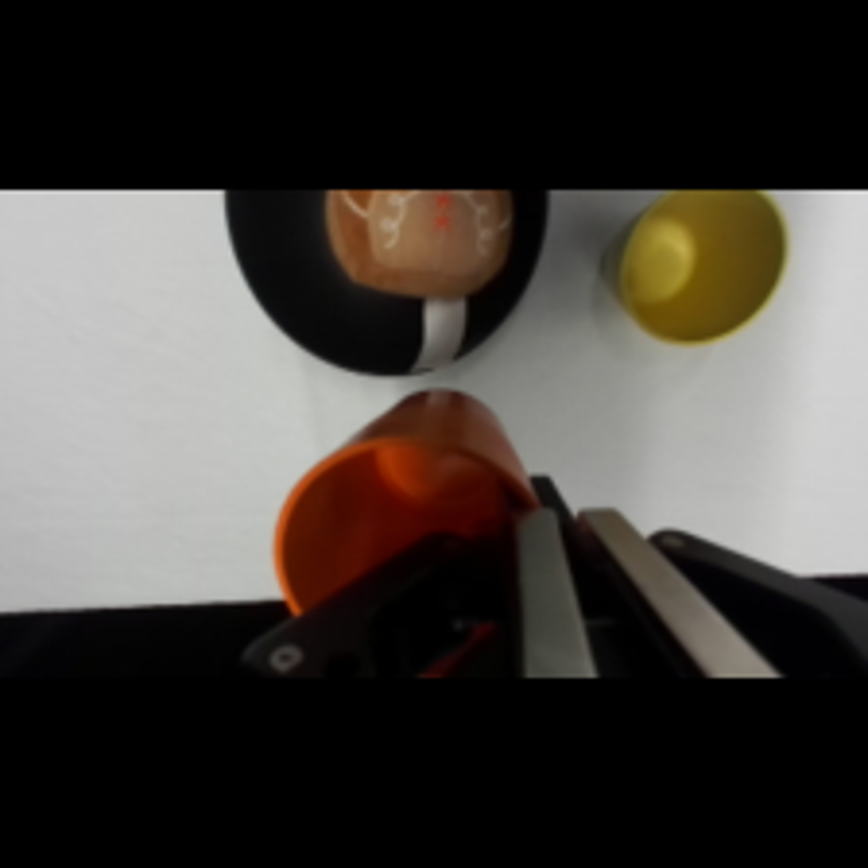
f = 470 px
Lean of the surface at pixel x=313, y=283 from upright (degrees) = 34°
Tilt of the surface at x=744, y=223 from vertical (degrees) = 5°
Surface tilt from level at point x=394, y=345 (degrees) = 53°
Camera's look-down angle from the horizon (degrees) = 71°
